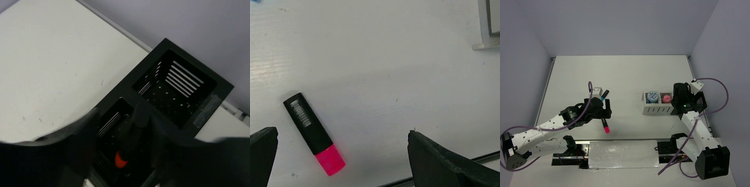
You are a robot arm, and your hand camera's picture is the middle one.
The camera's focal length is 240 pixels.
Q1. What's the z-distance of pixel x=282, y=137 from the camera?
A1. 273 millimetres.

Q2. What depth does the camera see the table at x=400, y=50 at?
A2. 321 millimetres.

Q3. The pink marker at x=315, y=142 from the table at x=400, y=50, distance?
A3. 159 millimetres.

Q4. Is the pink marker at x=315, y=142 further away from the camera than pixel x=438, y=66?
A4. No.

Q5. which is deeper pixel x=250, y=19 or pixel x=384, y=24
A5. Pixel x=384, y=24.

